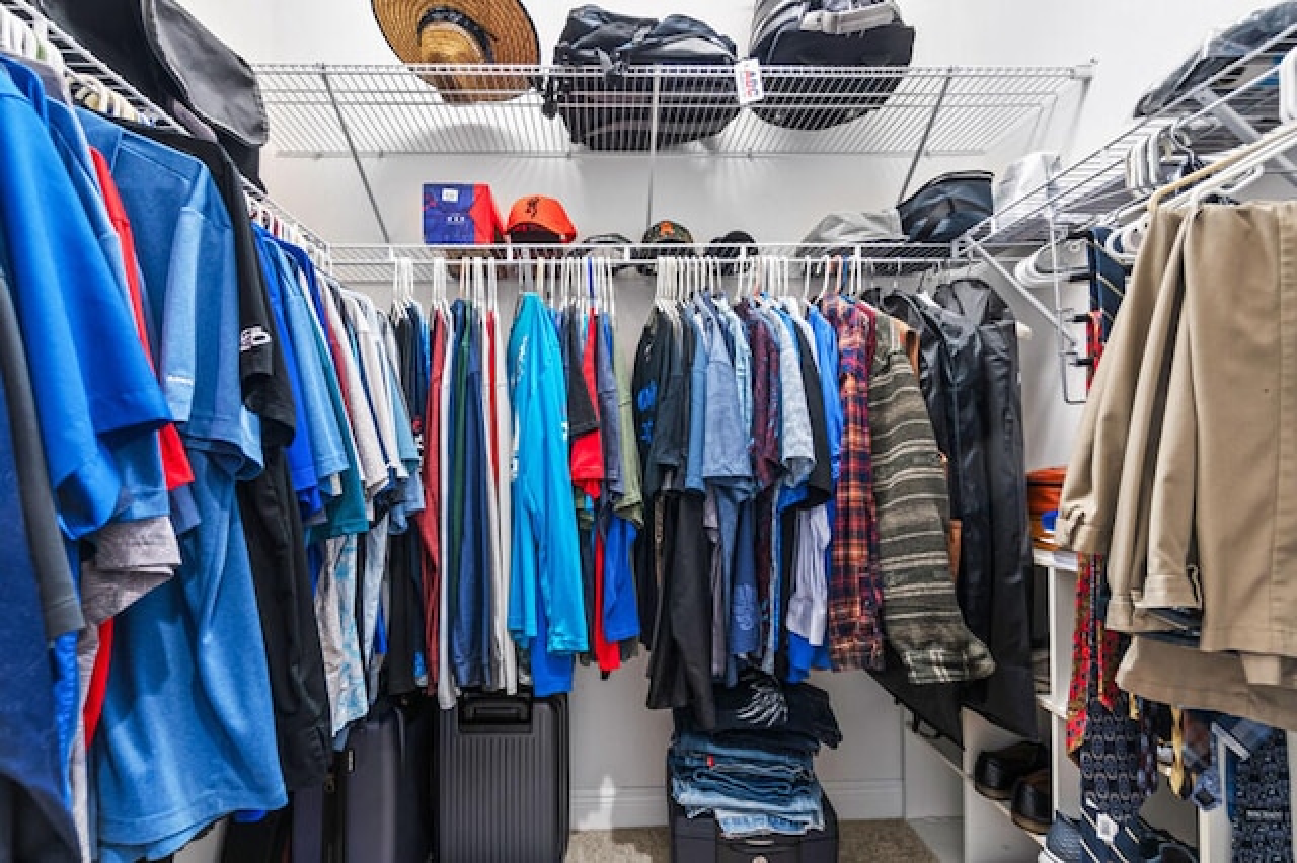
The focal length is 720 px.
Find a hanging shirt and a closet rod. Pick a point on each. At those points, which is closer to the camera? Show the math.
Hanging shirt: at (542, 505), depth: about 131.4 cm
Closet rod: at (659, 248), depth: about 155.0 cm
Comparison: 131.4 < 155.0
Answer: hanging shirt
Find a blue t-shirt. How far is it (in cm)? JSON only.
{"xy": [209, 600], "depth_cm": 81.9}
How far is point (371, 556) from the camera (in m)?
1.217
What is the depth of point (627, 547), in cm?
137.3
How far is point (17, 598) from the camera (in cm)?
61.7
